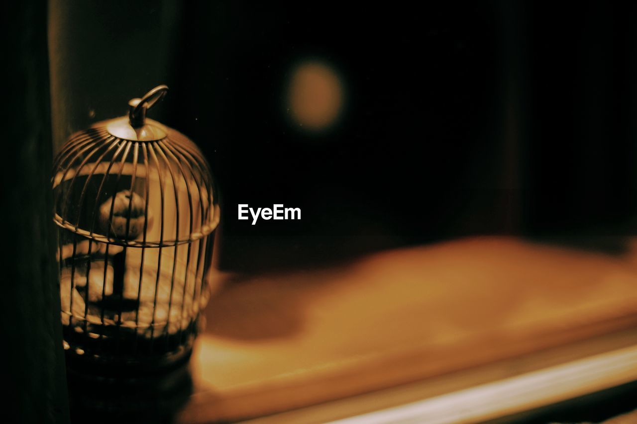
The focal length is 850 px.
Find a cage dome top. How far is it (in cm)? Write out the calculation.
Location: (134, 182)
Endpoints: (53, 167), (216, 199)
Size in the image = √((216 − 53)² + (199 − 167)²) = 166 px
Physical size ≈ 14.5 cm
Distance from the camera = focal length × physical size / size in the image = 850 × 14.5 / 166 = 74.2 cm
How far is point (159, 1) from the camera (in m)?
0.75
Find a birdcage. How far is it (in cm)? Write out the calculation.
Location: (131, 244)
Endpoints: (129, 379), (136, 99)
Size in the image = √((136 − 129)² + (379 − 99)²) = 280 px
Physical size ≈ 24.4 cm
Distance from the camera = focal length × physical size / size in the image = 850 × 24.4 / 280 = 74.1 cm
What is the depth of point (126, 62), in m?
0.75
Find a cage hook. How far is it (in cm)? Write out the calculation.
Location: (145, 105)
Endpoints: (129, 121), (163, 84)
Size in the image = √((163 − 129)² + (121 − 84)²) = 50 px
Physical size ≈ 4.0 cm
Distance from the camera = focal length × physical size / size in the image = 850 × 4.0 / 50 = 68.0 cm
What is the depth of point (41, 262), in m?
0.58
